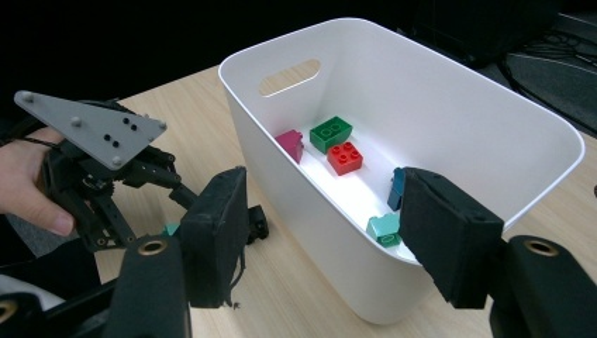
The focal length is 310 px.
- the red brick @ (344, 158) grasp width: 4cm
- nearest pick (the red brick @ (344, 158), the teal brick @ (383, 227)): The teal brick
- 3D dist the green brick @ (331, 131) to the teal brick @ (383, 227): 15cm
